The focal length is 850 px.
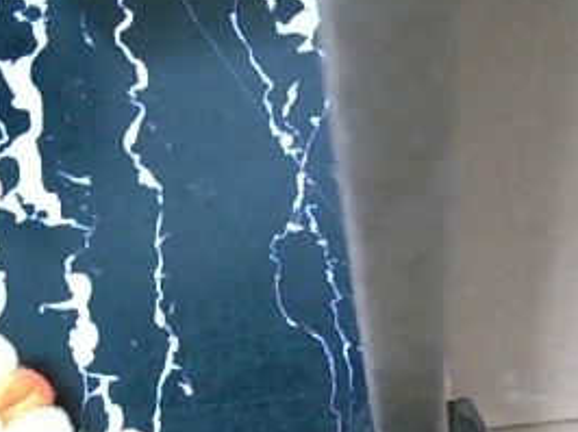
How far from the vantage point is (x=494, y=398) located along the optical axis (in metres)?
0.19

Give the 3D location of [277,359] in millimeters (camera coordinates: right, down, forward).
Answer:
(-3, 40, 235)

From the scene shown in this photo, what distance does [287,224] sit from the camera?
25.0 centimetres

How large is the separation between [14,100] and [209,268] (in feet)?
0.30

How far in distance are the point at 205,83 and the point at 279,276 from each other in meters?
0.07

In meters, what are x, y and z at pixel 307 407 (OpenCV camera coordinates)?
(0.005, 0.052, 0.228)

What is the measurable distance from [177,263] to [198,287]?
0.01 metres

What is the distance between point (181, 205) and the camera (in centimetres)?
26.3

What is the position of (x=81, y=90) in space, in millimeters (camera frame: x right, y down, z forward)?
(-64, -39, 289)

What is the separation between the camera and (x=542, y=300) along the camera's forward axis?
6.46 inches

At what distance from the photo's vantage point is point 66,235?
26.9 centimetres

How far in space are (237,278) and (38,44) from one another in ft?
0.37

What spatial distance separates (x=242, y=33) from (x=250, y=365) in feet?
0.35

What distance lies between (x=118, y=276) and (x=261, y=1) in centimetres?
9.9

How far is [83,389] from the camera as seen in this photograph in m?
0.25

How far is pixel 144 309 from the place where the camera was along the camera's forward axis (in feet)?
0.83

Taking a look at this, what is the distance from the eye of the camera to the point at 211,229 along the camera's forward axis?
257 mm

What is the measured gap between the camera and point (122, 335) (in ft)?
0.82
